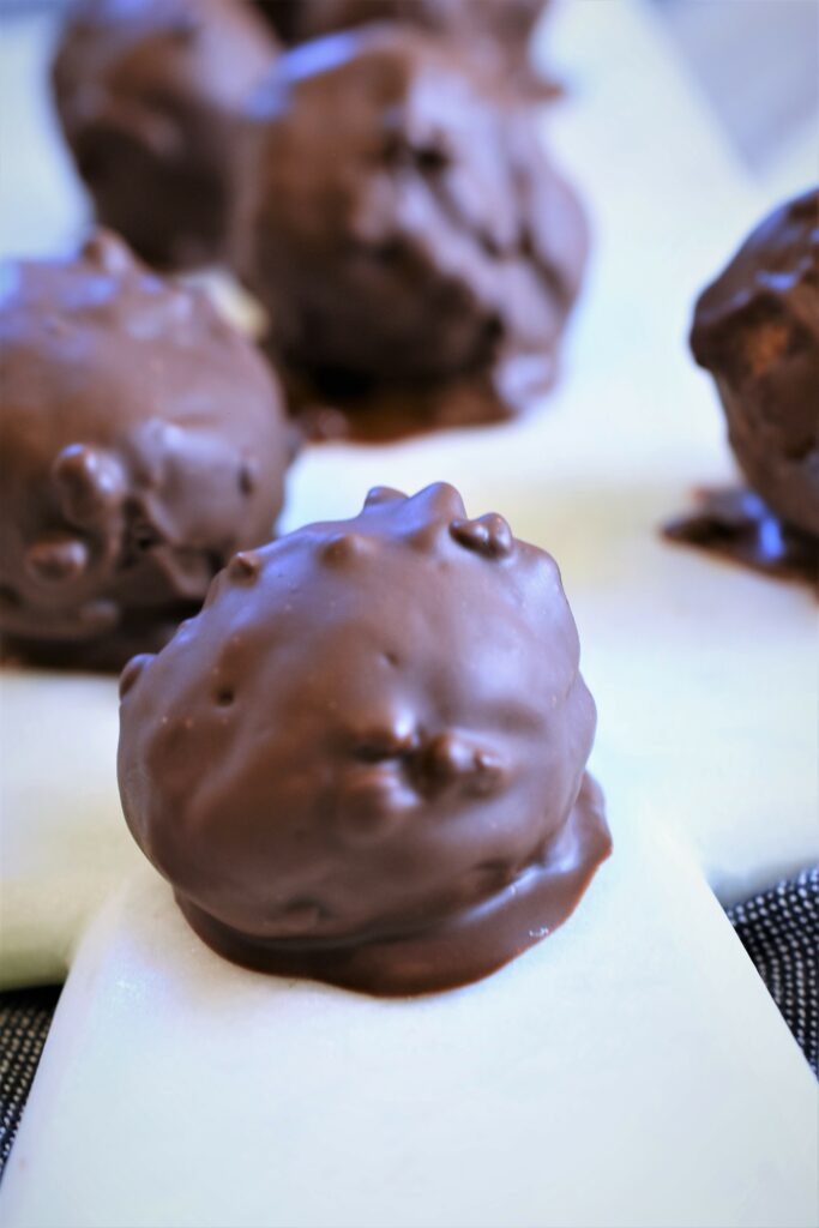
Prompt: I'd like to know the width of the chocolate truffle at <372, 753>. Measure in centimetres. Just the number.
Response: 4

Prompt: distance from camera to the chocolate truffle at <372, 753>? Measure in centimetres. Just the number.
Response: 15

